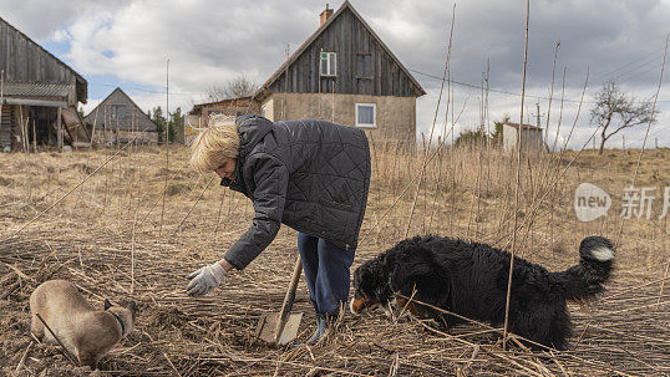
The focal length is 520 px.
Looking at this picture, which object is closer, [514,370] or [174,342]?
[514,370]

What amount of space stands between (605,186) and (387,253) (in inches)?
427

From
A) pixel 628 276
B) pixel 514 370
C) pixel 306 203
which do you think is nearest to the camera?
pixel 514 370

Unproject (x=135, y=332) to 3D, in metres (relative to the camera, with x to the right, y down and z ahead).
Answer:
(-1.08, 0.79, 2.82)

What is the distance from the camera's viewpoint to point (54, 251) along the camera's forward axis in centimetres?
374

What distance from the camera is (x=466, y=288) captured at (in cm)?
253

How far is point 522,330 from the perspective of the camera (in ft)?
7.98

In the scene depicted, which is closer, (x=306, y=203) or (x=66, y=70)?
(x=306, y=203)

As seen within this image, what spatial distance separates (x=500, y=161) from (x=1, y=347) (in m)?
7.19

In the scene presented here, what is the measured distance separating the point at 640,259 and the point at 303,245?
5.43 metres

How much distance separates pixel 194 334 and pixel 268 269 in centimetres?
141

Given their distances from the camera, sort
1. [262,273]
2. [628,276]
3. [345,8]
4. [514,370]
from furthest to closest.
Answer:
1. [345,8]
2. [628,276]
3. [262,273]
4. [514,370]

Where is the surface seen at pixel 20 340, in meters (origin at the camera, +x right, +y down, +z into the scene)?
(-1.53, 0.74, 2.54)

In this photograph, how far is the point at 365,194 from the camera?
2799 mm

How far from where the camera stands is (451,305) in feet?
8.58

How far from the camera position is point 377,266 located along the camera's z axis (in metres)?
2.77

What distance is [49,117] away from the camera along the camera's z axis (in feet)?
68.0

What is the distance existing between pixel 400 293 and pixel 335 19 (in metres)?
20.3

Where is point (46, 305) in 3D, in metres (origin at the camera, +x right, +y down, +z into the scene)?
(-1.36, 0.55, 2.47)

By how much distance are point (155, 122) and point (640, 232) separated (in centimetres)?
3803

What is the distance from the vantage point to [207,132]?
2363 millimetres

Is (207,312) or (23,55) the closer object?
(207,312)

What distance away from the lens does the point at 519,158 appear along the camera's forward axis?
6.39ft
